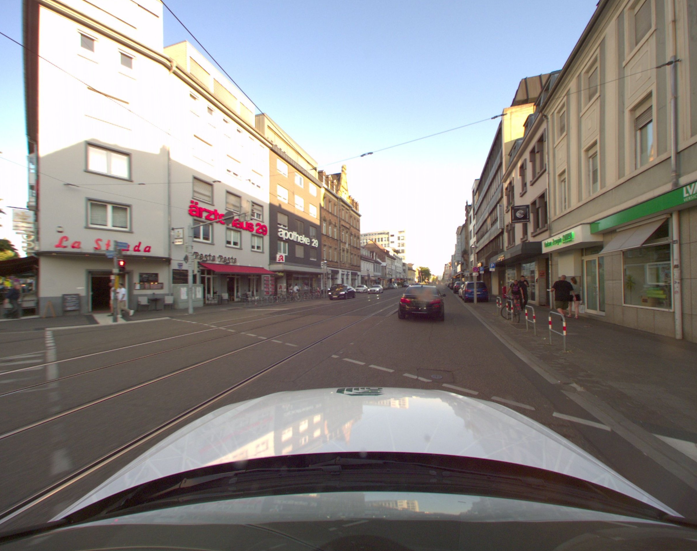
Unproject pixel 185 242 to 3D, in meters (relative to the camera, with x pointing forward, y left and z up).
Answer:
(20.17, 11.49, 2.26)

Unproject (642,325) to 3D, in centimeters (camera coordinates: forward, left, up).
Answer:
(832, -897, -151)

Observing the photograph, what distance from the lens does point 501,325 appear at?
10.3 metres

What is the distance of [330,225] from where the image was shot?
1833 inches

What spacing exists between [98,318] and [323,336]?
13.4m

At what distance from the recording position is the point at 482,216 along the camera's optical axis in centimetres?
4250

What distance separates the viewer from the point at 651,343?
652 centimetres

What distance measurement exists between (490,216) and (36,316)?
41268 mm

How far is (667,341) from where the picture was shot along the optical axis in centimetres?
674

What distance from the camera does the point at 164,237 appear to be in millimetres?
18622

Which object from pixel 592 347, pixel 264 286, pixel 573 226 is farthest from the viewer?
pixel 264 286

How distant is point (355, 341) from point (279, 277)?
25.3m

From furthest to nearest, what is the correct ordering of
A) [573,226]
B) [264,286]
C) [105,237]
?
[264,286] → [105,237] → [573,226]

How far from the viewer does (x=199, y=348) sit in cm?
688

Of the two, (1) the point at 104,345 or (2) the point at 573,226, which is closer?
(1) the point at 104,345

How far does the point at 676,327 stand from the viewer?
6.95m

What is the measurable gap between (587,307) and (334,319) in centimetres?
1057

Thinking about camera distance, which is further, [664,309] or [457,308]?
[457,308]

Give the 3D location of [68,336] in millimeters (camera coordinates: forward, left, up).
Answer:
(9095, 8859, -1921)

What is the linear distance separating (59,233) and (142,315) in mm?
5727

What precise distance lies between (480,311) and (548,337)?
7.33 meters

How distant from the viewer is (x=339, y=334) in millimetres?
8393

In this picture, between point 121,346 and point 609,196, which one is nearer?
point 121,346
